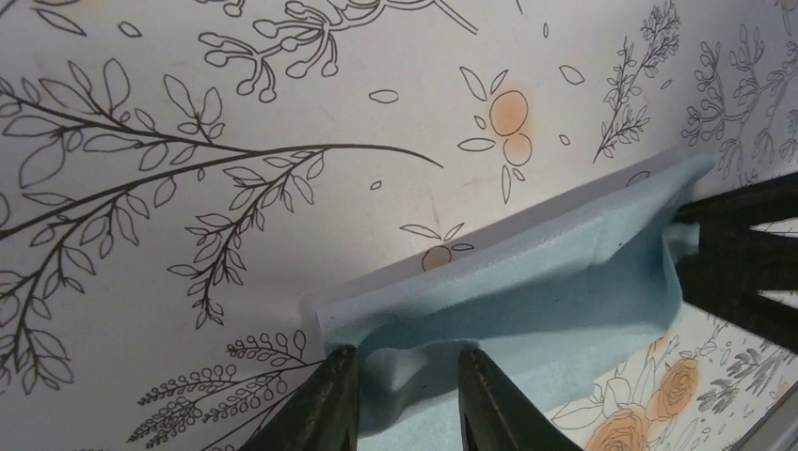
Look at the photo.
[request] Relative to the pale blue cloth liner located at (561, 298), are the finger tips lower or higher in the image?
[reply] lower
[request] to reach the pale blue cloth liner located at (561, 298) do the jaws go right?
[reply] yes
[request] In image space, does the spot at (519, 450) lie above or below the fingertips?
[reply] below
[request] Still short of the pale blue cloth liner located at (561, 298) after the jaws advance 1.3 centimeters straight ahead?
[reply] yes
